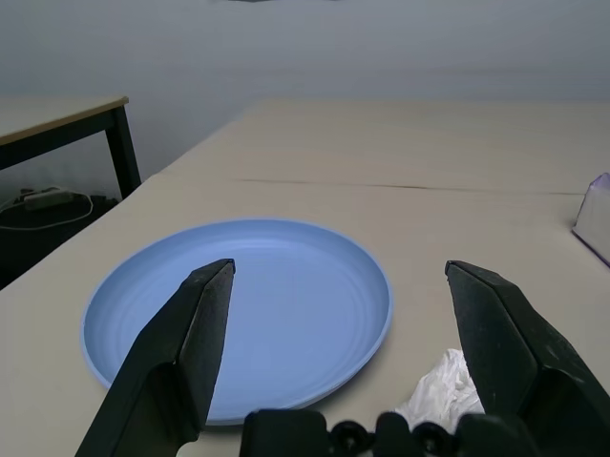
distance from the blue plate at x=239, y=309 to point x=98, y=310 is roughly 3.4 in
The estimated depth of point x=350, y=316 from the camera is 9.4 in.
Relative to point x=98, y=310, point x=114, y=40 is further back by 41.7 in.
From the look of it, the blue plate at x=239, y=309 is 9.9 in from the camera.
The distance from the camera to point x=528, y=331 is 3.1 in.
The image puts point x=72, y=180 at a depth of 67.6 in.
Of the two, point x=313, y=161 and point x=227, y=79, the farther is point x=227, y=79.
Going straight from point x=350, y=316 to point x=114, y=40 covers 57.1 in.
